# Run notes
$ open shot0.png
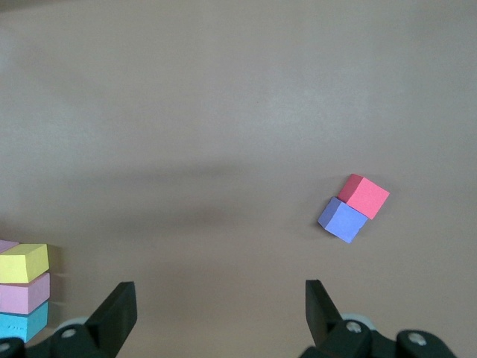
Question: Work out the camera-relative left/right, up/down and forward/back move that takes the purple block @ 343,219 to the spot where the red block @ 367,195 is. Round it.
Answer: Right 4 cm, up 4 cm and back 0 cm

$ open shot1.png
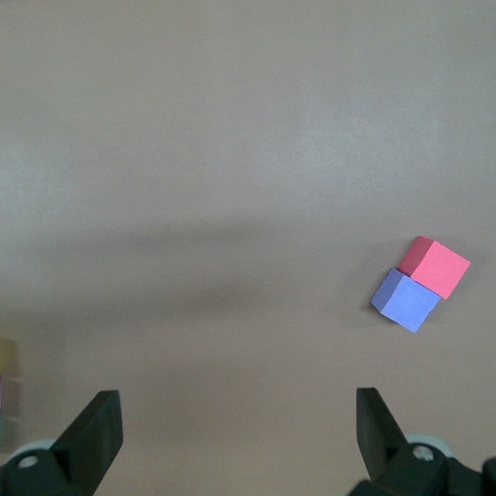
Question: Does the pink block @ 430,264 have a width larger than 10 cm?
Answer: No

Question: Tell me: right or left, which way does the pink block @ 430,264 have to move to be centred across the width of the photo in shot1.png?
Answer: Left

